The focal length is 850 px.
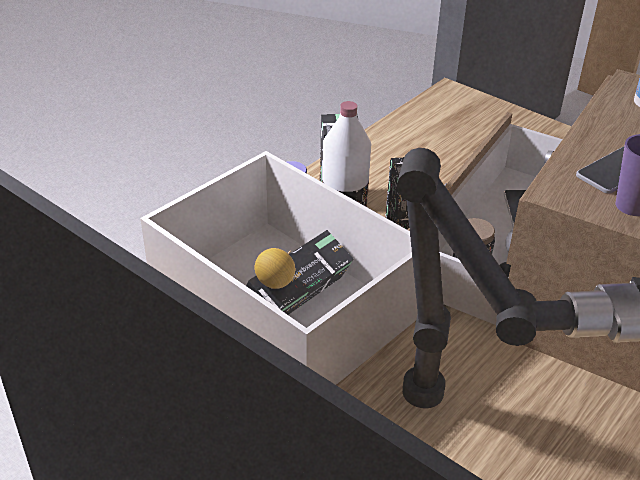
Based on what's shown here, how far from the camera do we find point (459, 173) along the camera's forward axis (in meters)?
1.652

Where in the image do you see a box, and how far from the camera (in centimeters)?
(309, 273), 151.4 centimeters

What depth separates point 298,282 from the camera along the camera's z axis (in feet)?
4.910

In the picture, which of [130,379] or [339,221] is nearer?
[130,379]

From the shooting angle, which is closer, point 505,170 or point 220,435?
point 220,435

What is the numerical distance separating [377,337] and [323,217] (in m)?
0.272

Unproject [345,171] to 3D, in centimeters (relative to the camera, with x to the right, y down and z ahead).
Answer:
(4.6, -12.4, 154.6)

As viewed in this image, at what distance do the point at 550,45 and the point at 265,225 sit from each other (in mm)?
1700

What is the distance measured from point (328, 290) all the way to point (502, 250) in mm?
361

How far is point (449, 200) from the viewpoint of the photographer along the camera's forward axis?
3.690 ft

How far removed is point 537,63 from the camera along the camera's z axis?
298.4 centimetres

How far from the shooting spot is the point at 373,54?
12.367ft

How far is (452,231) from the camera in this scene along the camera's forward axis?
112.2 cm

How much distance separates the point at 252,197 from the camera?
5.469 ft

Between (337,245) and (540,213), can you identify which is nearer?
(540,213)

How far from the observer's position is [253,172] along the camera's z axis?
1634 millimetres

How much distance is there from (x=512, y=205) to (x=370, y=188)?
0.993ft

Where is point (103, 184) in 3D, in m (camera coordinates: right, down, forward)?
(-0.752, -0.193, 2.967)
